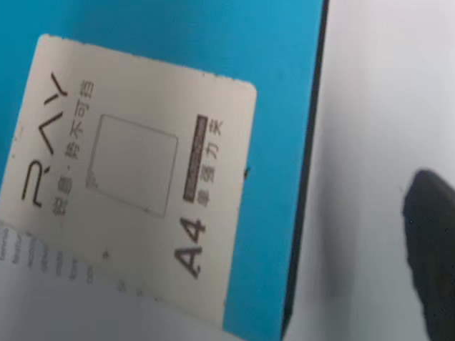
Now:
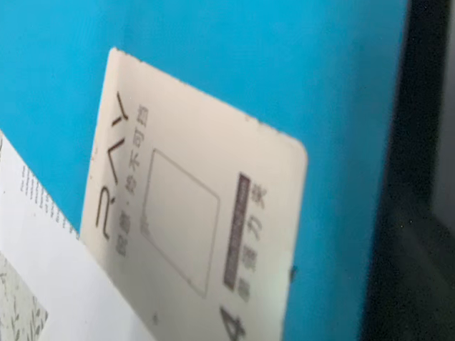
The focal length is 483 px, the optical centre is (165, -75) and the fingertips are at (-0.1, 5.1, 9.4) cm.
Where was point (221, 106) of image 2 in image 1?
[177, 68]
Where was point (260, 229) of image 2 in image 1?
[217, 151]
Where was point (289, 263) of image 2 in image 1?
[243, 167]
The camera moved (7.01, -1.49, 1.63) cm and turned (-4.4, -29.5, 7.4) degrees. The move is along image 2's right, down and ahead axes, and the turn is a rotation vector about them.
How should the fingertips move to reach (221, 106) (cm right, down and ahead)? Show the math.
Match in image 1: (177, 68)
Lens distortion: small
Without the rotation = (177, 68) rotated by (4.4, 29.5, -7.4) degrees = (471, 28)
Shift in x = 471 - 221 = 250 px
Pixels from centre = 471 - 165 = 306 px
Depth = (focal length * move right - pixels from centre * move ahead) / shift = (483 * 7.01 - 306 * 1.63) / 250 = (3385.83 - 498.78) / 250 = 2887.05 / 250 = 11.5 cm
Right of the camera: about 1.4 cm
Down from the camera: about 4.1 cm
From the fingertips = (right, down, depth) - fingertips = (1.4, 4.1, 11.5) - (-0.1, 5.1, 9.4) = (1.5, -1.0, 2.1) cm
Would closing now pinch that exact spot? no
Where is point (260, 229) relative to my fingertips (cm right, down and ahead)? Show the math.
Match in image 1: (217, 151)
Lens distortion: small
Without the rotation = (217, 151) rotated by (4.4, 29.5, -7.4) degrees = (539, 125)
Shift in x = 539 - 260 = 279 px
Pixels from centre = 539 - 165 = 374 px
Depth = (focal length * move right - pixels from centre * move ahead) / shift = (483 * 7.01 - 374 * 1.63) / 279 = (3385.83 - 609.62) / 279 = 2776.21 / 279 = 10.0 cm
Right of the camera: about 2.0 cm
Down from the camera: about 5.9 cm
From the fingertips = (right, down, depth) - fingertips = (2.0, 5.9, 10.0) - (-0.1, 5.1, 9.4) = (2.1, 0.8, 0.6) cm
Would closing now pinch that exact spot? maybe
